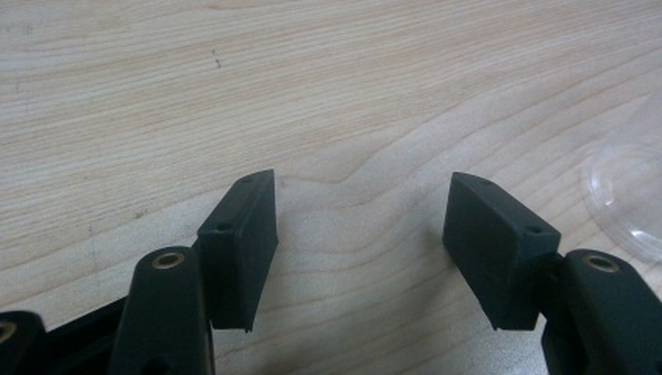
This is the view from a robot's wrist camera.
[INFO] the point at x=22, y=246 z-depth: 11 cm
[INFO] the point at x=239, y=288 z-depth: 7 cm
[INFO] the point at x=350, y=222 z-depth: 11 cm
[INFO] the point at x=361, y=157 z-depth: 12 cm
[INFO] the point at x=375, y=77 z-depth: 14 cm
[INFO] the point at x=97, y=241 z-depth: 11 cm
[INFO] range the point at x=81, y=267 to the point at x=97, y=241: 1 cm
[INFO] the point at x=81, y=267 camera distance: 10 cm
